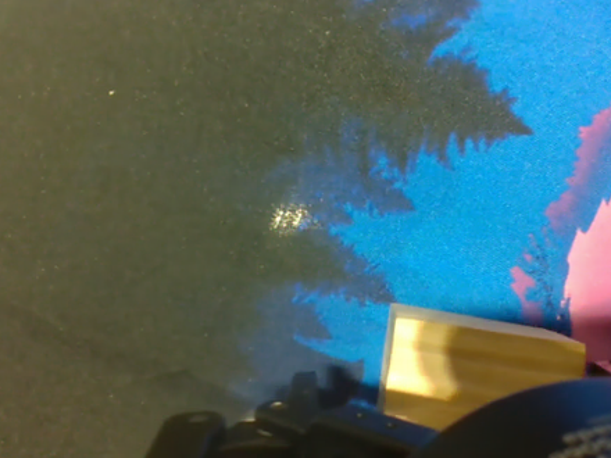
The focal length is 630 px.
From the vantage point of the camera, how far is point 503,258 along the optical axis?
9.98 inches

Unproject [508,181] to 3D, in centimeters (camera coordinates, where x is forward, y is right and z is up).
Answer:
(25.6, 8.4, 2.0)

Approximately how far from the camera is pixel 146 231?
26.7cm

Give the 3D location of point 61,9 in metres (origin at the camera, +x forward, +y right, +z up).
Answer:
(0.277, -0.104, 0.094)

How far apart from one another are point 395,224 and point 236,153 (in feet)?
0.239

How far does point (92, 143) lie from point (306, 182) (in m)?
0.092

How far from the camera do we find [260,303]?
26.1 centimetres

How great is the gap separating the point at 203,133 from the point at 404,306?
11.1 cm

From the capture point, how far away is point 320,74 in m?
0.266

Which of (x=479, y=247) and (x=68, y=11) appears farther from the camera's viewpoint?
(x=68, y=11)

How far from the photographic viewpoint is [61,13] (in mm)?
277

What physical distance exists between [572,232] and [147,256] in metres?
0.176

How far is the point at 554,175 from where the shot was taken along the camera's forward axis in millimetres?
254

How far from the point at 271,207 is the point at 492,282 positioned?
3.79 inches

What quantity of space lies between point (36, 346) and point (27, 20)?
5.45 inches

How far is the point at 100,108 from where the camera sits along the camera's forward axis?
272 millimetres

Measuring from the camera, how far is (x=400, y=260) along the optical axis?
0.844ft

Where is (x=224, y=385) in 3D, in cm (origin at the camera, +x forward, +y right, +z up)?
(26.0, -3.3, -6.4)

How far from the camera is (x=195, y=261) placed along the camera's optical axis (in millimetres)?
264
